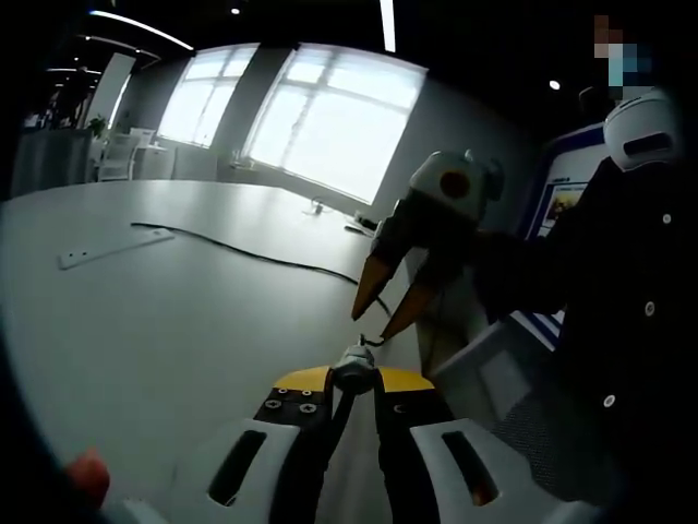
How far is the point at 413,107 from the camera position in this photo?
2030 mm

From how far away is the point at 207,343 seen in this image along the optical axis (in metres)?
0.229

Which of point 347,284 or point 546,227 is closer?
point 347,284

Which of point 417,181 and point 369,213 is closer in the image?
point 417,181

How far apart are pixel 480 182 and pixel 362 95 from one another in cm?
269.3

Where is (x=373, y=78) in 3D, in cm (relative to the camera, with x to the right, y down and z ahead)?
(24.2, -216.3, 204.6)

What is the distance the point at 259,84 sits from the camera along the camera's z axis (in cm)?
228.5

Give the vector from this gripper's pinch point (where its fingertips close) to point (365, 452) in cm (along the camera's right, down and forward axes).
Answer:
(1.0, 13.7, 6.5)

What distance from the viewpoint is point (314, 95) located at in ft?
7.328

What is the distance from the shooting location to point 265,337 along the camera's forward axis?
29.0 cm

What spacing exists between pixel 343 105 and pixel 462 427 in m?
2.851

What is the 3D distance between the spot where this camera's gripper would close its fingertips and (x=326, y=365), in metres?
0.198

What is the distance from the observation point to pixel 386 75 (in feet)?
6.579

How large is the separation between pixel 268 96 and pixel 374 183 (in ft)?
6.290

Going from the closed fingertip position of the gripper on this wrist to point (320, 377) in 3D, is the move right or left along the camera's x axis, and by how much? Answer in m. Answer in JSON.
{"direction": "left", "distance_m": 0.019}

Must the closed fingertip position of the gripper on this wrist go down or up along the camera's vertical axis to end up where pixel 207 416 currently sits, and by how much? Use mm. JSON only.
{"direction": "down", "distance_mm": 83}

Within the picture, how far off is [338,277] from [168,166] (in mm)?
3585

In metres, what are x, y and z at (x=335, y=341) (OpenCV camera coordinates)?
(-0.027, 0.122, 0.350)

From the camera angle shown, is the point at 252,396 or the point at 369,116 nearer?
the point at 252,396

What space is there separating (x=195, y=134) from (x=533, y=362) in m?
4.310

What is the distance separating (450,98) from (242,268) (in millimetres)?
2681

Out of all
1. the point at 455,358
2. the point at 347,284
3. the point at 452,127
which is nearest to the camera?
the point at 455,358

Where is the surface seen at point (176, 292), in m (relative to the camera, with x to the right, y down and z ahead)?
(-0.267, 0.043, 0.273)

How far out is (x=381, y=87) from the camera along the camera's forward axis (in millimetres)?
2062

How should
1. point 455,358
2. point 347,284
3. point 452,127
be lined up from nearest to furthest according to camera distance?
1. point 455,358
2. point 347,284
3. point 452,127

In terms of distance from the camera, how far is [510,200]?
1977 millimetres

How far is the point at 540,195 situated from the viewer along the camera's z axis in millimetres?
1628
